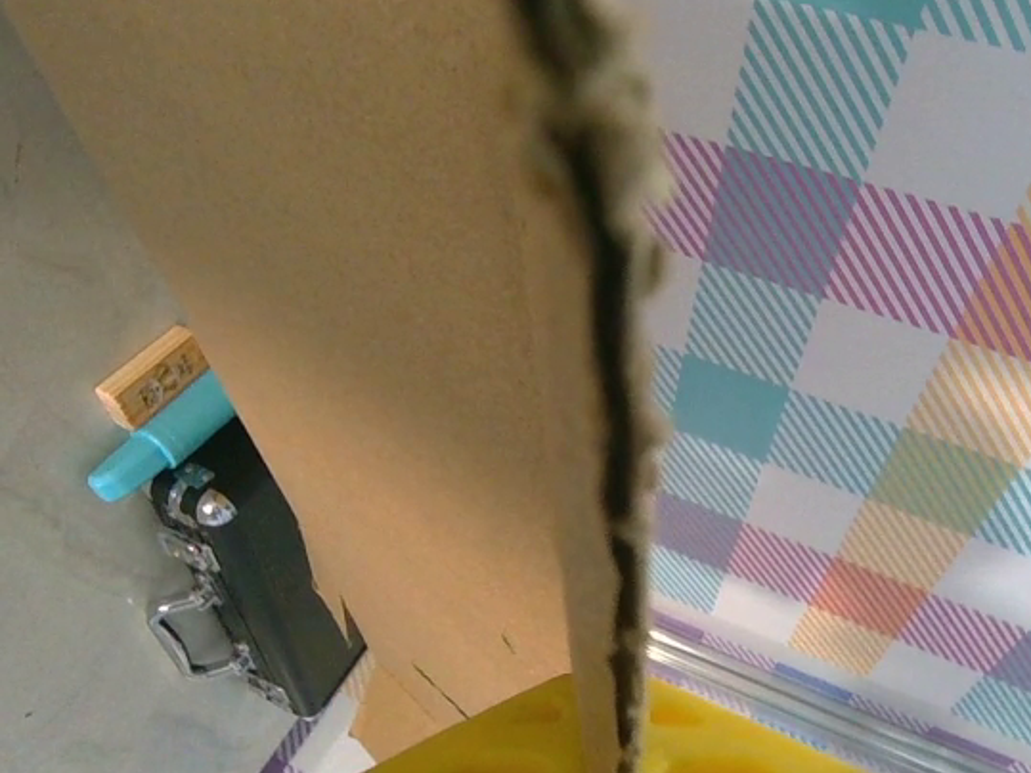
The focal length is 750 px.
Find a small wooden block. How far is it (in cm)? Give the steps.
Position in the image: (153, 379)
Edges: (135, 356), (171, 399)
Apparent size = sqrt((171 - 135)^2 + (399 - 356)^2) = 56 px
Physical size: about 3.0 cm
Distance from the camera = focal length * physical size / apparent size = 750 * 3.0 / 56 = 40.2 cm
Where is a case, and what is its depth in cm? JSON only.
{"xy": [259, 586], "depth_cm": 49.3}
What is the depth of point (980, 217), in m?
0.44
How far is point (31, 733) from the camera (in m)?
0.44
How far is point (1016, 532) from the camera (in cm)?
58.5
